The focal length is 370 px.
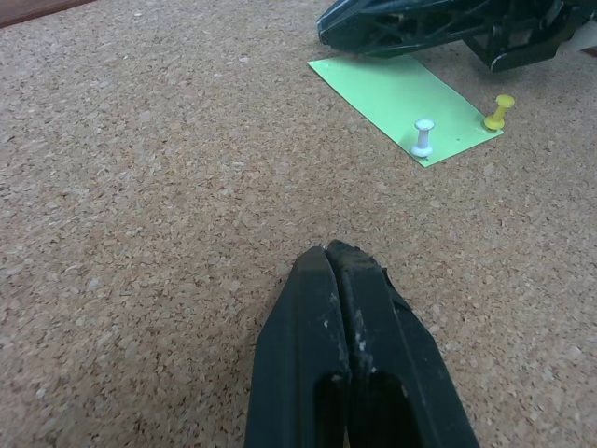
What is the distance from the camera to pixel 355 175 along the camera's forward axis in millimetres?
128

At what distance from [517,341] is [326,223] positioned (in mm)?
62

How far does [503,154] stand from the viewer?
14.6 centimetres

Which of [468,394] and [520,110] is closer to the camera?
[468,394]

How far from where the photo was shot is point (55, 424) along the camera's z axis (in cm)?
7.6

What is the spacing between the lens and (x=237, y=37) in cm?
16.8

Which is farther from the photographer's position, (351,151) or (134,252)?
(351,151)

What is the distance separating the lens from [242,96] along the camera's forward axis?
0.474 feet

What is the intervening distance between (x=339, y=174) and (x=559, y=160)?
9.6 cm

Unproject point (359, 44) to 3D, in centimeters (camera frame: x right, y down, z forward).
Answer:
(2.7, -7.9, 15.9)

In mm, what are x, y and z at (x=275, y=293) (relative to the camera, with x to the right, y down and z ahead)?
(-6, 18, 99)

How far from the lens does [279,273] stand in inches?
4.03

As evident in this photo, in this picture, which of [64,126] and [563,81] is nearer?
[64,126]

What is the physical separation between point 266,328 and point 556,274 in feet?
0.320

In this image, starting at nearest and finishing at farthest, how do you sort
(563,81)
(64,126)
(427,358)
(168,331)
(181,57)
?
(427,358)
(168,331)
(64,126)
(181,57)
(563,81)

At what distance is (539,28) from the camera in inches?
5.79

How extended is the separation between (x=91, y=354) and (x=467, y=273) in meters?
0.103

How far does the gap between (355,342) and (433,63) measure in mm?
163

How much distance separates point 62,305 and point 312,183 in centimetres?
7.9

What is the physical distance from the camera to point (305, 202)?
11.8 centimetres

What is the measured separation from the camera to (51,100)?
0.427ft

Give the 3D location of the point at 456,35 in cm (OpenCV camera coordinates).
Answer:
(6.6, -7.9, 15.1)

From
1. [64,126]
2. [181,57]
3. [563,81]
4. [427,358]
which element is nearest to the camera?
[427,358]
